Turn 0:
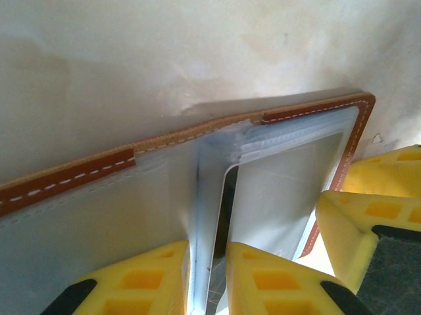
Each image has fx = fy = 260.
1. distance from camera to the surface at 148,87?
About 0.062 m.
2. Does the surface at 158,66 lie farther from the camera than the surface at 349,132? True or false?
false
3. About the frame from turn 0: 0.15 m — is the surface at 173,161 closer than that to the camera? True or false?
true
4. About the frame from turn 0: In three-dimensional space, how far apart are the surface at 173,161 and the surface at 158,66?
Roughly 0.026 m in a straight line.
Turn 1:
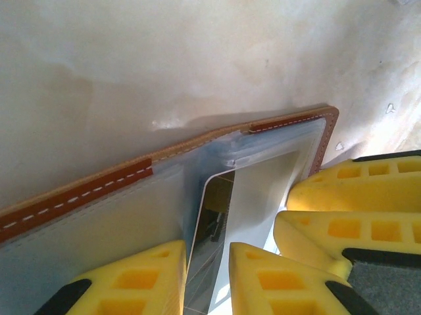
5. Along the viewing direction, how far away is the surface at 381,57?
Approximately 0.132 m.
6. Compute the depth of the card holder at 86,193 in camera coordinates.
About 0.068 m.
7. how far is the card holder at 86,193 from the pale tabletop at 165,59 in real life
Just about 0.041 m.
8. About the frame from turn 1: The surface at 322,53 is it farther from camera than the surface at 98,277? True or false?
true
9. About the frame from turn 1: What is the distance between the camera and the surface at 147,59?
The depth is 0.065 m.
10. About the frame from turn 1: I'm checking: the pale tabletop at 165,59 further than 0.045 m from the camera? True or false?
true
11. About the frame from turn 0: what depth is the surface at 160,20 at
0.056 m or so.
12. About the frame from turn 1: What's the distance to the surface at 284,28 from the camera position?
The camera is 0.085 m from the surface at 284,28.
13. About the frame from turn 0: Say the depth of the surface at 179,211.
About 0.085 m from the camera.
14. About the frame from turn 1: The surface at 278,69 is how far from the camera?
Approximately 0.094 m.
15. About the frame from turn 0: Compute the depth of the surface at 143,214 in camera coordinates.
Its depth is about 0.078 m.
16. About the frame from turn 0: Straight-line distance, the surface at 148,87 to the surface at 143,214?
~0.038 m
